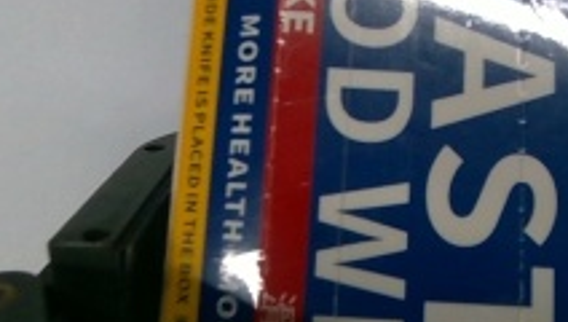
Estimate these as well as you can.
<question>How far off is the box at column 454, row 95 from whoever took this picture? Give it in millimetres. Digits only.</question>
<answer>56</answer>
<question>Not the pixel distance, the real one: how far is the box at column 454, row 95 from the spot at column 365, row 189? Give it in millimetres. Digits only.</question>
<answer>16</answer>
<question>The spot at column 387, row 269 or the spot at column 81, row 148: which one is nearer the camera?</question>
<answer>spot at column 387, row 269</answer>
<question>Find how much deeper the spot at column 68, row 103 is than the spot at column 475, row 307 in this image. Give it in millimetres. Digits only.</question>
<answer>74</answer>
<question>Is the spot at column 151, row 20 or the spot at column 355, row 41 the nearer one?</question>
<answer>spot at column 355, row 41</answer>
<question>If you measured straight from the spot at column 151, row 20 to the spot at column 355, row 41 with a ruler, what would you get? Give it in millimetres. Digits only.</question>
<answer>79</answer>
<question>What's the camera depth reading for the spot at column 365, row 189? Give it in millimetres. Digits only.</question>
<answer>66</answer>
